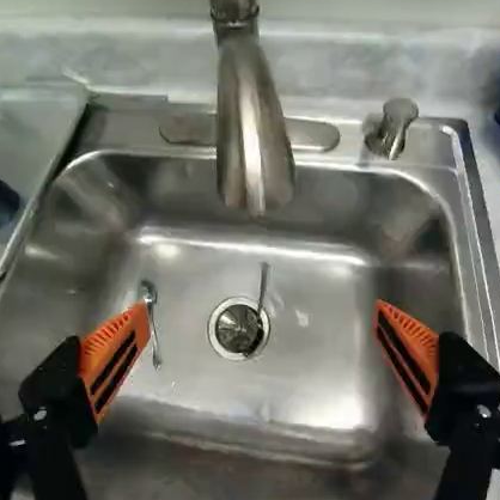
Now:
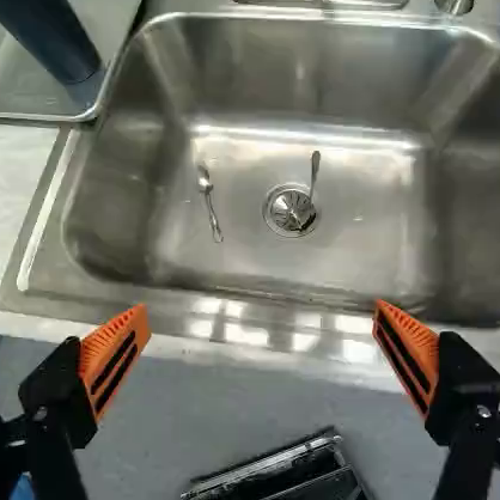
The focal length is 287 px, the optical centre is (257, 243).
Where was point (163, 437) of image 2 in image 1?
out of view
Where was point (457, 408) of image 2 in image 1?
on the gripper
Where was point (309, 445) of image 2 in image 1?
out of view
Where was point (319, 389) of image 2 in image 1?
hidden
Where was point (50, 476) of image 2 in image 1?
on the gripper
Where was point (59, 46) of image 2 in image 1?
out of view
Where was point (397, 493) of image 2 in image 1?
out of view
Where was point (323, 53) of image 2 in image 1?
hidden
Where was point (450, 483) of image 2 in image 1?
on the gripper
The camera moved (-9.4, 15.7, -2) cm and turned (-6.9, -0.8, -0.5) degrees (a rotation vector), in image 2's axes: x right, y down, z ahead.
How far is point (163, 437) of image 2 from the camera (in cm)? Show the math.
In image 1: out of view, so can't triangulate
Estimated depth ≈ 104.4 cm
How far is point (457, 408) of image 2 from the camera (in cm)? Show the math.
In image 1: it moves with the camera, so can't triangulate
Estimated depth ≈ 10.9 cm
